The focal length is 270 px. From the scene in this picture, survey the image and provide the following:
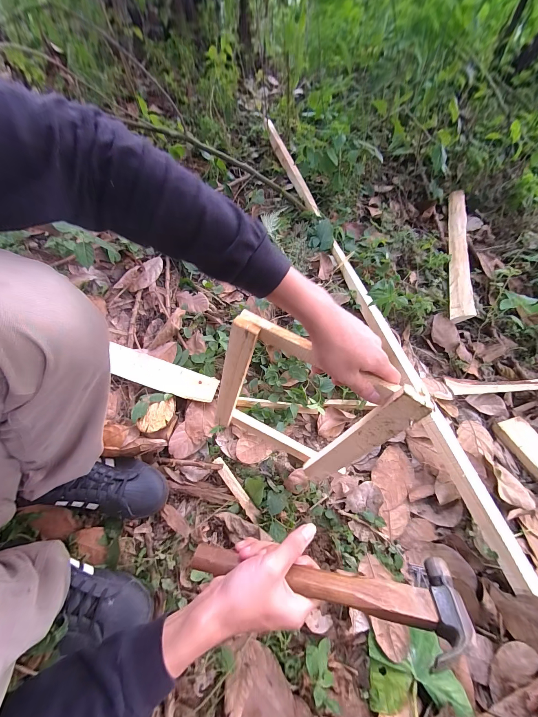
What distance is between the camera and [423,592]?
0.912 ft

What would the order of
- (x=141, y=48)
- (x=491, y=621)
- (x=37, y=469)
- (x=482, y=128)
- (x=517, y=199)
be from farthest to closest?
(x=141, y=48) > (x=482, y=128) > (x=517, y=199) > (x=491, y=621) > (x=37, y=469)

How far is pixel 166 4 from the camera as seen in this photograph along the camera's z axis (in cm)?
148.1

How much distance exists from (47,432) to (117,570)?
32.4cm

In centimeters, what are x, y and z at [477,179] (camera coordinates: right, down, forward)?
(78.6, -67.7, 102.8)

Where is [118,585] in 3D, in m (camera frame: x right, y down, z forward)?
(-0.233, 0.353, 0.423)

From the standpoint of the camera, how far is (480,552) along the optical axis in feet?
1.584

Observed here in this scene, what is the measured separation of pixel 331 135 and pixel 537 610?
3.769 feet

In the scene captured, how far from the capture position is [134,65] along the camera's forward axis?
139.5 cm

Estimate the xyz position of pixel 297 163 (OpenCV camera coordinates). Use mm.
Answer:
(98, -677, 944)

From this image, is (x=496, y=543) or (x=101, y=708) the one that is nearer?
(x=101, y=708)

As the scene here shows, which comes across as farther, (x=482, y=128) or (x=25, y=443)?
(x=482, y=128)

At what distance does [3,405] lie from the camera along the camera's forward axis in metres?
0.217

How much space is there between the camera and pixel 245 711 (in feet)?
1.258

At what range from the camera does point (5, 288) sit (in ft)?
0.606

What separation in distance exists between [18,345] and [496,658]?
2.425 feet

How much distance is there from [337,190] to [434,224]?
377mm

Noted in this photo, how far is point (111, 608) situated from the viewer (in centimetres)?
40.8

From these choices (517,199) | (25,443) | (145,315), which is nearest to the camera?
(25,443)

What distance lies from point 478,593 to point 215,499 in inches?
18.77

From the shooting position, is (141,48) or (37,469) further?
(141,48)

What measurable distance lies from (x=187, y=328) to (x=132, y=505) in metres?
0.409

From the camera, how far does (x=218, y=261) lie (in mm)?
252
